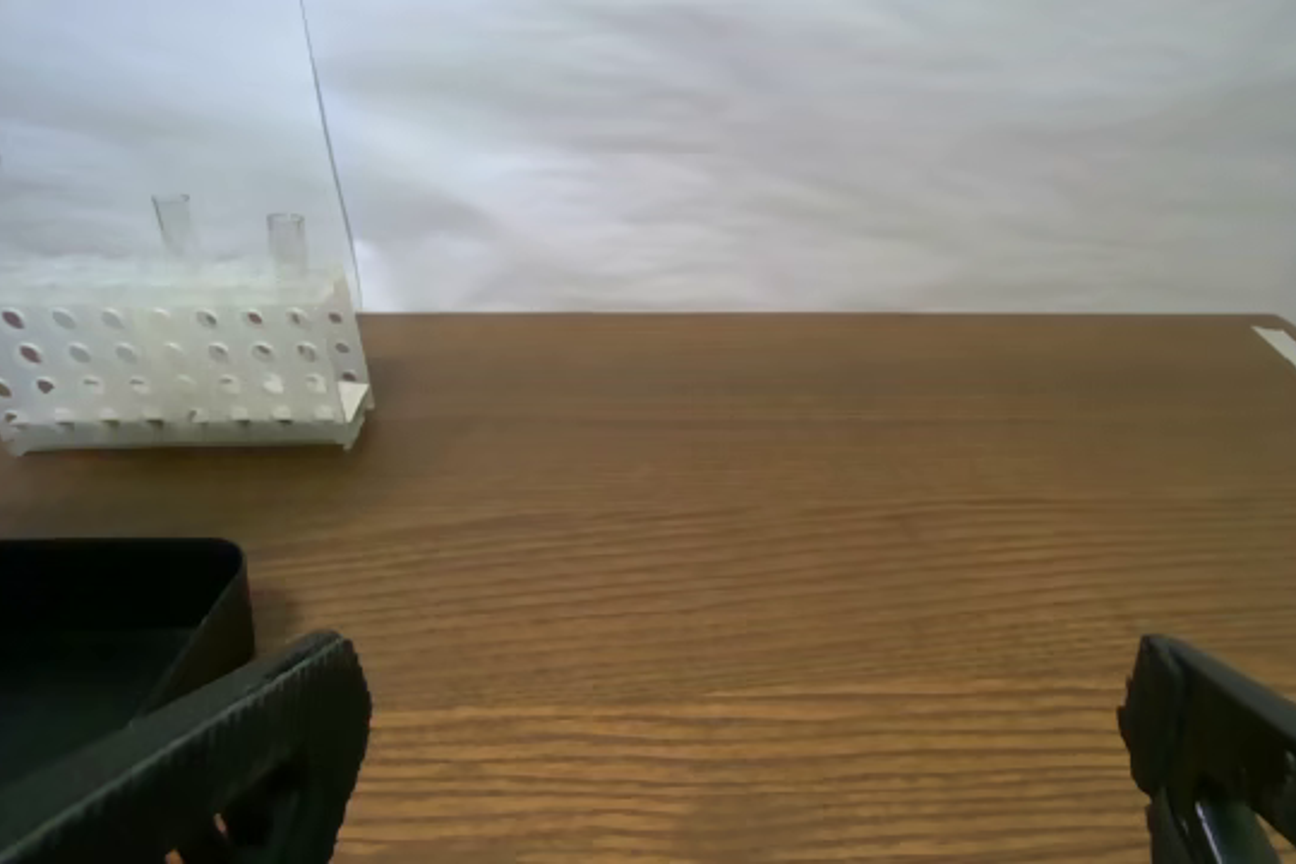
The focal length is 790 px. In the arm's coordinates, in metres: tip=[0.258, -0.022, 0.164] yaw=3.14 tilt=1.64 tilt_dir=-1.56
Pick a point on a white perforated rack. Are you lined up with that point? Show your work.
White perforated rack: at (171, 373)
Going straight down, the gripper lands: below the image
Offset right in the image ≈ -0.321 m
Offset up in the image ≈ 0.283 m
Image right, in the arm's axes = (cos(yaw), sin(yaw)) = (cos(3.14), sin(3.14)) = (-1.000, 0.002)
Image up, in the arm's axes = (-sin(yaw), cos(yaw)) = (-0.002, -1.000)
Move = offset right × image right + offset up × image up = -0.321 × (-1.000, 0.002) + 0.283 × (-0.002, -1.000) = (0.320, -0.284) m
Goal = tip + move = (0.258, -0.022) + (0.320, -0.284) = (0.578, -0.306) m
Length of the move = √(0.320² + (-0.284)²) = 0.428 m
Lined up (within 0.02 m)? 0.428 ≥ 0.02, so no
